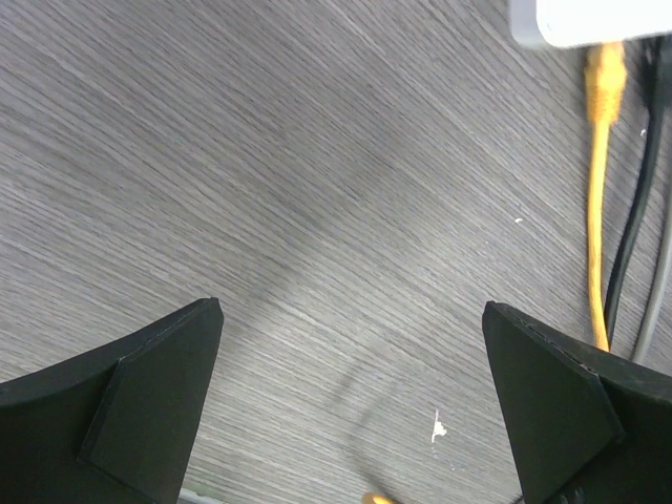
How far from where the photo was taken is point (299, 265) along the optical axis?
20.8cm

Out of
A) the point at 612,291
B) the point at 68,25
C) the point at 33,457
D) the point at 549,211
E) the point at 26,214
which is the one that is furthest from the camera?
the point at 612,291

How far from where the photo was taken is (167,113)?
178mm

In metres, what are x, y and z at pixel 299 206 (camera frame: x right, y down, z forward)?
(-0.015, -0.020, 0.198)

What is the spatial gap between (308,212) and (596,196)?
0.466 feet

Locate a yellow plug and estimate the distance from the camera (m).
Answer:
[604,79], 0.197 m

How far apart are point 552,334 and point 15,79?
0.640 ft

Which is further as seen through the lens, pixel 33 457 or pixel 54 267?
pixel 54 267

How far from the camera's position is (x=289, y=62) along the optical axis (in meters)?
0.177

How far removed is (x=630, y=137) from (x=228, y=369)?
8.79 inches

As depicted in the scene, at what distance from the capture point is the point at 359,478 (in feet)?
0.852

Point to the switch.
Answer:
(639,16)

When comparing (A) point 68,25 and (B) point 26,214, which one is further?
(B) point 26,214

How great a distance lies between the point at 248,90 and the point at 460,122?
90mm

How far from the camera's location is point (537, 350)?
0.103 m

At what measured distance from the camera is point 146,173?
0.184 meters

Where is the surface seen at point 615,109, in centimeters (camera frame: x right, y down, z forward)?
(13.0, -6.6, 20.3)

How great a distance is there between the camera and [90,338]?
20.6 cm

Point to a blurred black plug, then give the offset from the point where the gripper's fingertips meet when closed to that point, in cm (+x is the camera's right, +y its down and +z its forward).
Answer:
[663, 74], offset (14.7, -10.1, 5.1)

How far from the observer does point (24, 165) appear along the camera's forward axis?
0.177 meters
